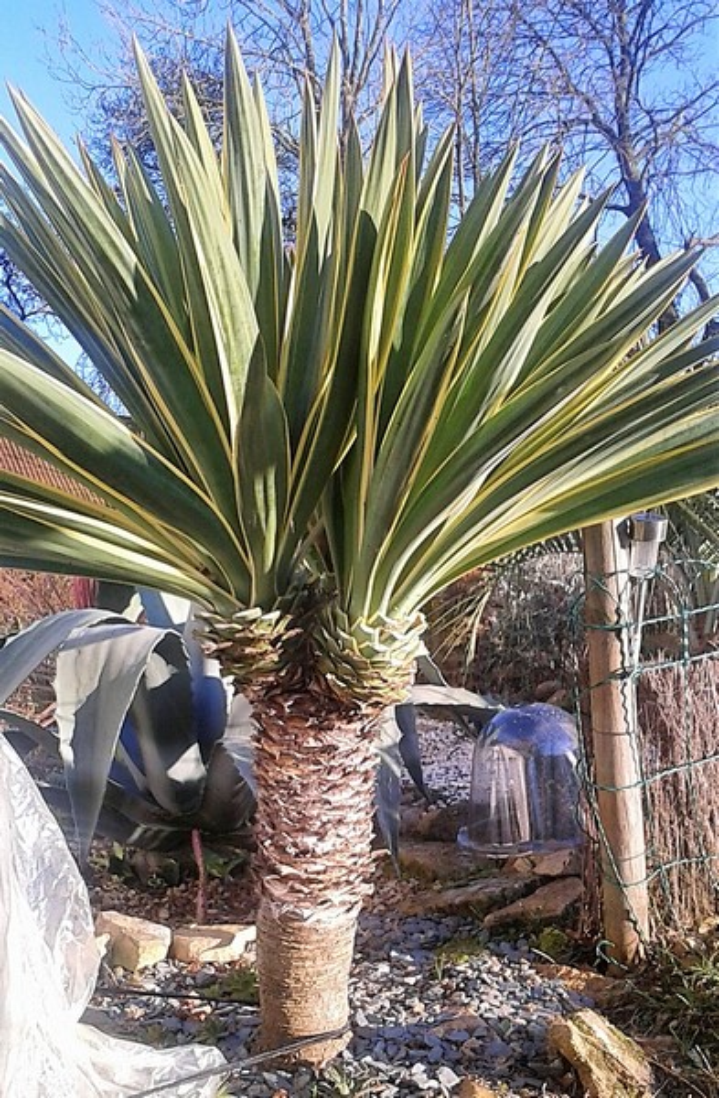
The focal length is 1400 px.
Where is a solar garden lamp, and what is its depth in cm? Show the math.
Pixel: (643, 562)
Edges: (633, 665), (648, 511)
Apparent span = √((648 - 633)² + (665 - 511)²) = 155 px
Actual span ≈ 28.9 cm
Depth = focal length · actual span / apparent span = 1400 · 28.9 / 155 = 261.0 cm
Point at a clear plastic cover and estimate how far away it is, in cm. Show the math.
Pixel: (524, 784)
Edges: (507, 855), (540, 705)
Apparent span = √((540 - 507)² + (855 - 705)²) = 154 px
Actual span ≈ 36.8 cm
Depth = focal length · actual span / apparent span = 1400 · 36.8 / 154 = 334.5 cm
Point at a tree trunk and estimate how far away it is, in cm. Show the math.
Pixel: (311, 866)
Edges: (304, 1060), (315, 698)
Apparent span = √((315 - 304)² + (1060 - 698)²) = 362 px
Actual span ≈ 56.6 cm
Depth = focal length · actual span / apparent span = 1400 · 56.6 / 362 = 218.9 cm
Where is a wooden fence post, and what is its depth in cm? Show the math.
Pixel: (615, 745)
Edges: (604, 522), (630, 961)
Apparent span = √((630 - 604)² + (961 - 522)²) = 440 px
Actual span ≈ 82.6 cm
Depth = focal length · actual span / apparent span = 1400 · 82.6 / 440 = 262.8 cm
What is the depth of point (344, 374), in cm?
206.0
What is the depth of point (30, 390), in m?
1.920
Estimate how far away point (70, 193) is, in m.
2.198
